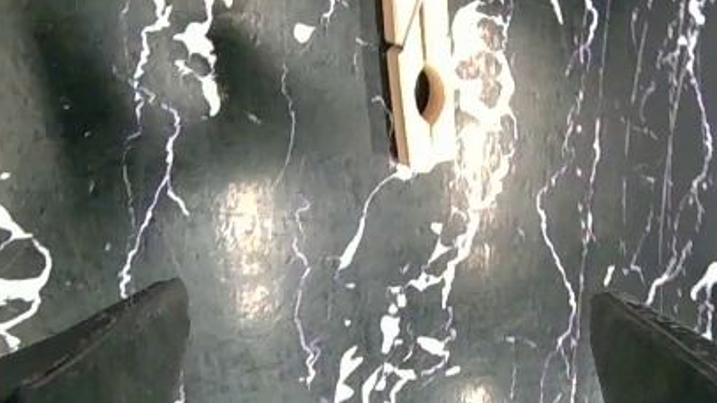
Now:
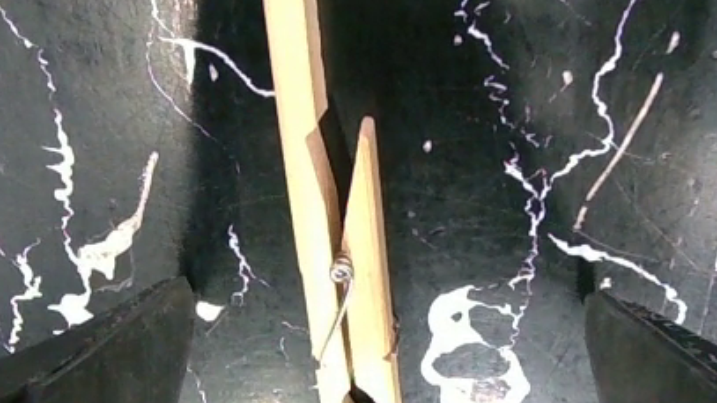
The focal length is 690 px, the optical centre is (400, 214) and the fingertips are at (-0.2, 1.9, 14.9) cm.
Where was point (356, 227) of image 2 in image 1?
out of view
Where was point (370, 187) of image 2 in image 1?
out of view
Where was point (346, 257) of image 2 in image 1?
out of view
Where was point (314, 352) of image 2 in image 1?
[399, 39]
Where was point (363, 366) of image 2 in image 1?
[432, 45]
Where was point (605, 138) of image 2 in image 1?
out of view
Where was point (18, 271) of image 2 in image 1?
[152, 2]
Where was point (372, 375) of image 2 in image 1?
[438, 53]
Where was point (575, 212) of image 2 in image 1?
out of view
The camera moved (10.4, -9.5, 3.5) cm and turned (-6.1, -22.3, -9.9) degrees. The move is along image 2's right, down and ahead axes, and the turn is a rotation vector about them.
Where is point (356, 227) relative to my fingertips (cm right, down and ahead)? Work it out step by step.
In image 1: out of view, so can't triangulate
Depth ≈ 13.3 cm
Right of the camera = (x - centre x) · depth / focal length = (356 - 400) · 13.3 / 690 = -0.8 cm
Down from the camera = (y - centre y) · depth / focal length = (227 - 214) · 13.3 / 690 = 0.3 cm
From the fingertips = (right, down, depth) - fingertips = (-0.8, 0.3, 13.3) - (-0.2, 1.9, 14.9) = (-0.6, -1.6, -1.6) cm
Between the fingers? no
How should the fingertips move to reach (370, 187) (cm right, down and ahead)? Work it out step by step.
In image 1: out of view, so can't triangulate
Depth ≈ 13.1 cm
Right of the camera = (x - centre x) · depth / focal length = (370 - 400) · 13.1 / 690 = -0.6 cm
Down from the camera = (y - centre y) · depth / focal length = (187 - 214) · 13.1 / 690 = -0.5 cm
From the fingertips = (right, down, depth) - fingertips = (-0.6, -0.5, 13.1) - (-0.2, 1.9, 14.9) = (-0.4, -2.4, -1.8) cm
Between the fingers? no
